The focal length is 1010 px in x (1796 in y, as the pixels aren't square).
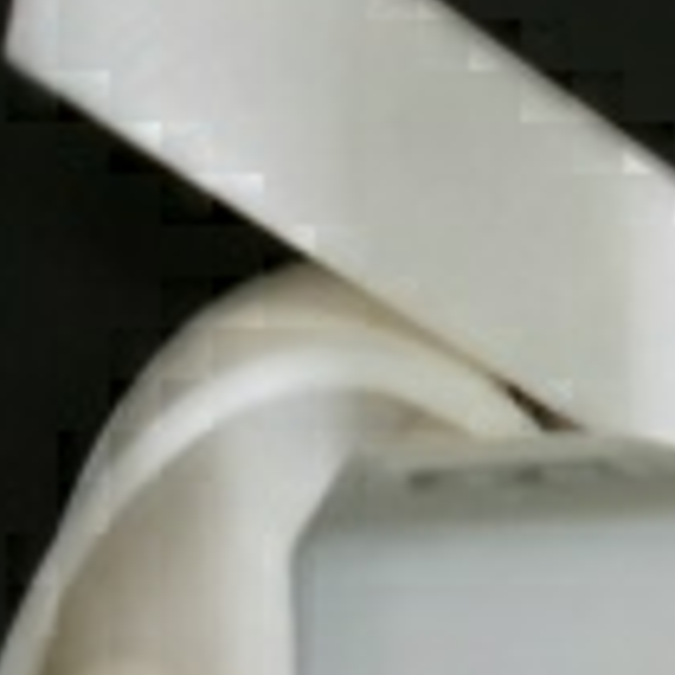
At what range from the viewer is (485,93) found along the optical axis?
119mm

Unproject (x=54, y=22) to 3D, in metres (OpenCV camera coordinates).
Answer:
(-0.030, -0.019, 0.118)

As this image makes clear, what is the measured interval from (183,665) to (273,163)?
5.0 cm

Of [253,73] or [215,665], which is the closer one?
[253,73]

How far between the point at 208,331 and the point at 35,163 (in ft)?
0.10

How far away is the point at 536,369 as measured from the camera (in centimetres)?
12.4

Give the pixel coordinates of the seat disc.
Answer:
[189,472]

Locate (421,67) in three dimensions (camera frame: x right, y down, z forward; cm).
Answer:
(1.0, -1.8, 11.9)

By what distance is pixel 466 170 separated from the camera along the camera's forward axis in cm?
12.1

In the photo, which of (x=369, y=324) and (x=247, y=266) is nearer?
(x=369, y=324)

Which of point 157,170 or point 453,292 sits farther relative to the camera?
point 157,170

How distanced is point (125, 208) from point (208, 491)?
0.087 feet

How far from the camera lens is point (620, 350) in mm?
124

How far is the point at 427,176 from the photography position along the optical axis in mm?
121

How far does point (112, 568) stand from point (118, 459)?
2.0cm

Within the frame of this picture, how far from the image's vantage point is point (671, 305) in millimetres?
123

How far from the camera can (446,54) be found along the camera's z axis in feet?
0.39

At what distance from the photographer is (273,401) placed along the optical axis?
145 millimetres
